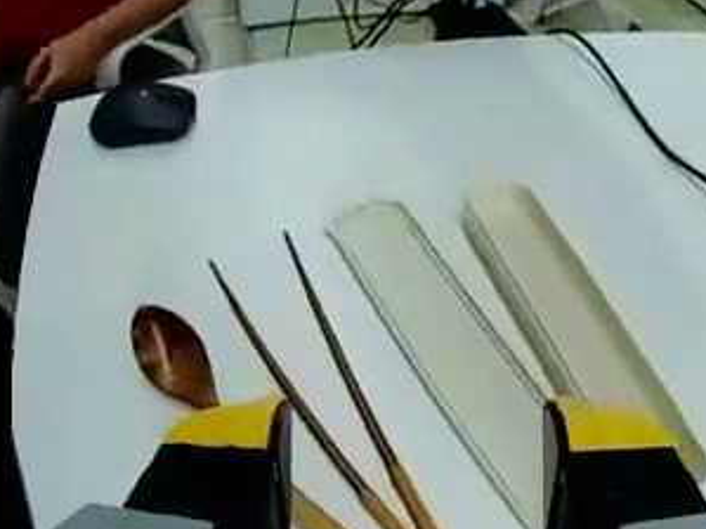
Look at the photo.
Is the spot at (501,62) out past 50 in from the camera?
No.

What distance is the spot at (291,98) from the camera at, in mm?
Roughly 429 mm from the viewpoint.

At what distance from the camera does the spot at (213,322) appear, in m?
Depth: 0.299 m.

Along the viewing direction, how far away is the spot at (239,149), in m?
Roughly 0.389 m from the viewpoint.

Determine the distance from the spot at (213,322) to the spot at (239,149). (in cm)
15.6 cm or so.

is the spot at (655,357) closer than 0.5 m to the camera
Yes.

